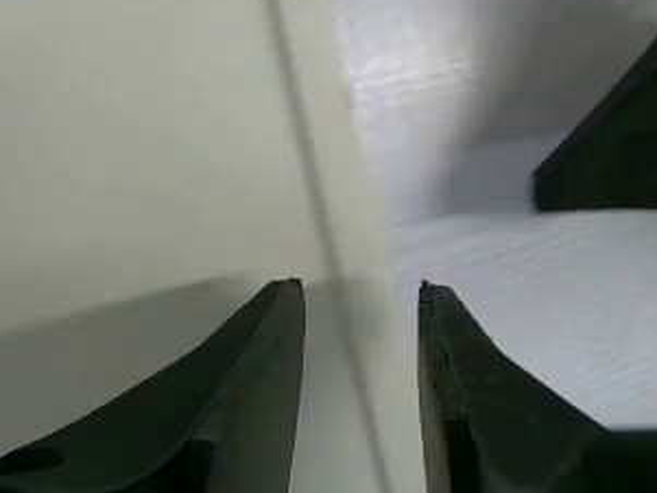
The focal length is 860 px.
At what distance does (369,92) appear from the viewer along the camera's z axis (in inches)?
12.76

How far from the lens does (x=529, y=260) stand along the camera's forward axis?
0.348 m

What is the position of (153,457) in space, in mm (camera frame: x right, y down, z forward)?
(-15, 18, 77)

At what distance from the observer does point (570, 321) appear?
1.168ft

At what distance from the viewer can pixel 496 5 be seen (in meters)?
0.332

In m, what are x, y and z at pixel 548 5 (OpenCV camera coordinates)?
(0.090, -0.098, 0.338)

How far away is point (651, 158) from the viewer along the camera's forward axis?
279mm

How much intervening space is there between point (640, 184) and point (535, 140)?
6.7cm

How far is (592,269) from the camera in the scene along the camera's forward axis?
35.6 cm

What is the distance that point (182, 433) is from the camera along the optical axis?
85 mm

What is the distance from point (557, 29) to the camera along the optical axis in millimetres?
340

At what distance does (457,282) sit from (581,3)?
126mm

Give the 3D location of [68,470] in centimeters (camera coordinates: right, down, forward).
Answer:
(-2.1, 1.8, 7.3)

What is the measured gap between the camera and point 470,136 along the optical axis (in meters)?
0.336
